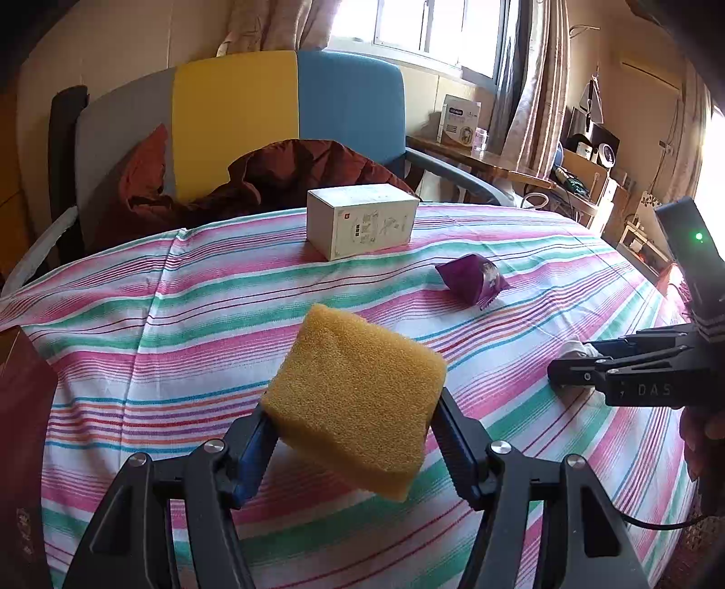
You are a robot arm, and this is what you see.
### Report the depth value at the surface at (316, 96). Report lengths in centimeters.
Looks like 63.6 centimeters.

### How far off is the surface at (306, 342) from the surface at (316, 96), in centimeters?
My estimate is 85.7 centimeters.

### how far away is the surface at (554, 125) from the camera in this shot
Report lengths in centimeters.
Close to 101.1 centimeters.

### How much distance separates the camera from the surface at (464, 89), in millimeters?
Around 1012 millimeters.

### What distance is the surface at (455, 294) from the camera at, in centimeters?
Roughly 22.7 centimeters.

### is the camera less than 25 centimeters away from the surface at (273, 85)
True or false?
False

